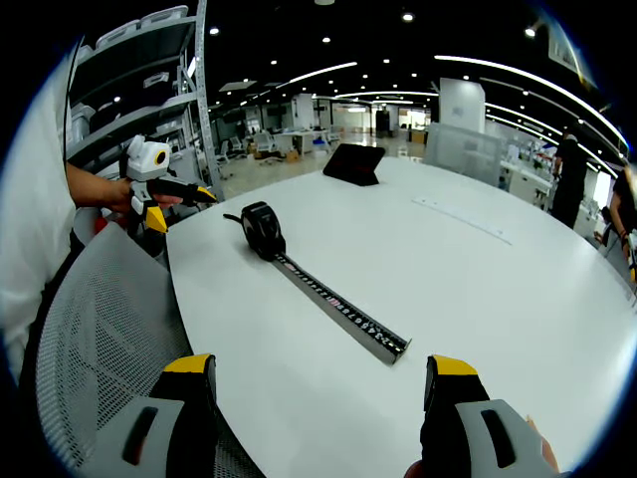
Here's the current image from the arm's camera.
I need to know which of the point at (249, 399) and the point at (352, 129) is farther from the camera. -> point at (352, 129)
Tell me the distance from the viewpoint to the point at (433, 278). Measure in cm. No need to be exact. Leave out the unit. -> 27
Say which is nearer to the lens: the point at (183, 152) or the point at (173, 261). -> point at (173, 261)
